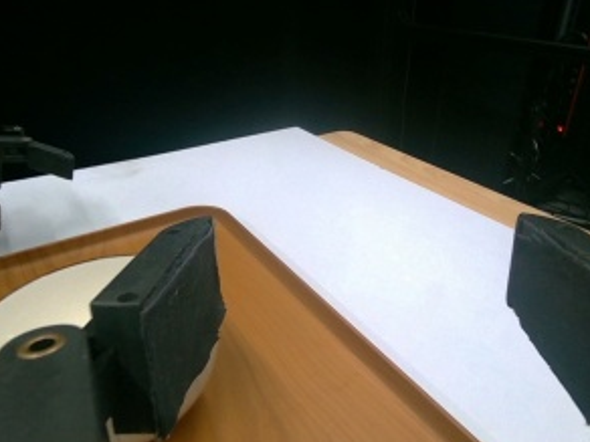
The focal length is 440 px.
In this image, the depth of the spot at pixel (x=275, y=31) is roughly 43.9 inches.
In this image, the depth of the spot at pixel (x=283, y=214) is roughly 17.8 inches.
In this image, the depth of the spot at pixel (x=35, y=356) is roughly 2.4 inches.
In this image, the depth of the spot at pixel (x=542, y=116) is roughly 69.6 inches.
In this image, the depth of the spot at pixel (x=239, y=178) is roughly 20.9 inches.
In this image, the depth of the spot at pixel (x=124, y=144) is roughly 37.4 inches.
